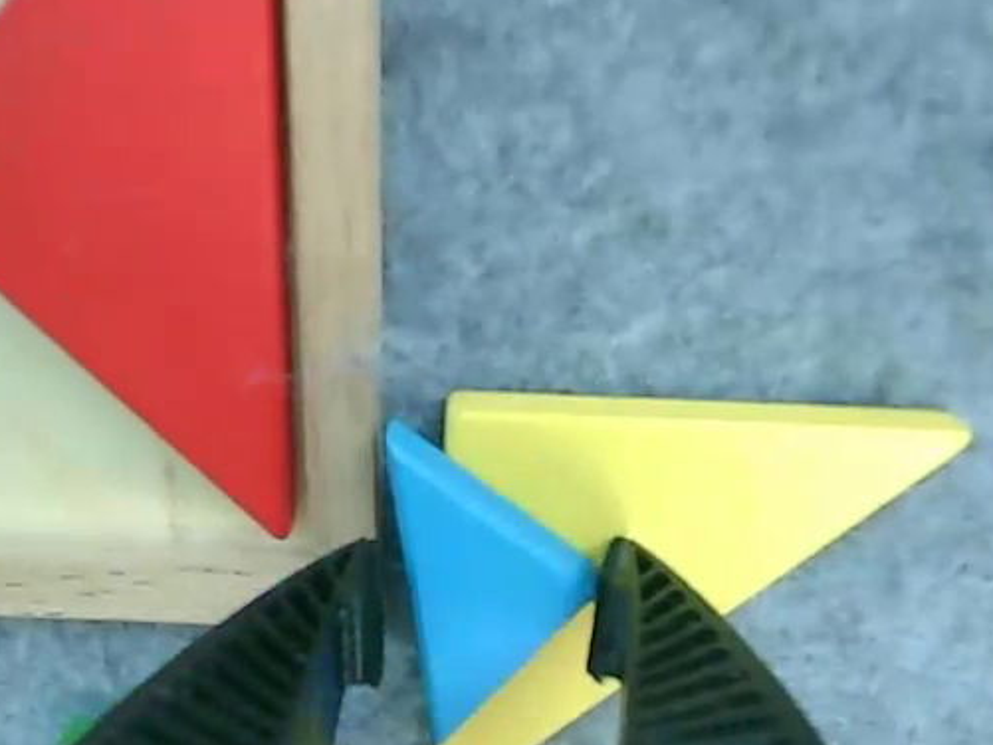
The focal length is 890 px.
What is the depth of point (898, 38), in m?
0.104
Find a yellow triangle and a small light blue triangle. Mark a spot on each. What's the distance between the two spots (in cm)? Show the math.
Yellow triangle: pixel (716, 470), depth ≈ 11.4 cm
Small light blue triangle: pixel (478, 569), depth ≈ 11.7 cm
Offset across the image ≈ 3.3 cm
Depth offset = 11.7 - 11.4 = 0.3 cm
Total distance = √(offset across the image² + depth offset²) = √(3.3² + 0.3²) = 3.3 cm
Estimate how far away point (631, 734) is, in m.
0.087
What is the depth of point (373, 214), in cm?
10.9
